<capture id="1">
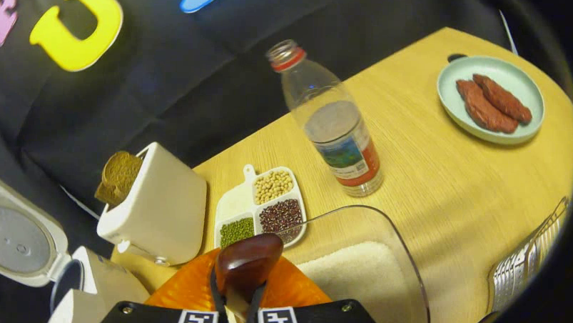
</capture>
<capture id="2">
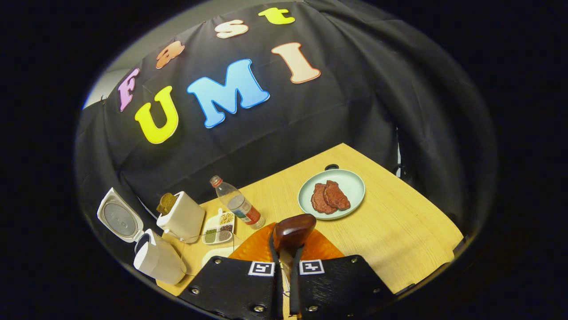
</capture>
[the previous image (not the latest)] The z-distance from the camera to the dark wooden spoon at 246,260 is 9 cm.
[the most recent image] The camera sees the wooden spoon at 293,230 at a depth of 9 cm.
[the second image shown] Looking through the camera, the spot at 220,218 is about 48 cm away.
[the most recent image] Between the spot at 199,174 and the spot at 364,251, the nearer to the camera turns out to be the spot at 364,251.
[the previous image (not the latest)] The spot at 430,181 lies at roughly 24 cm from the camera.
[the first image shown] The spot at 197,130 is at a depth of 59 cm.
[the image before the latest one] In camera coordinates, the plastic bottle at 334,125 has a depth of 20 cm.
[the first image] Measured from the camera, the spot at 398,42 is 49 cm away.
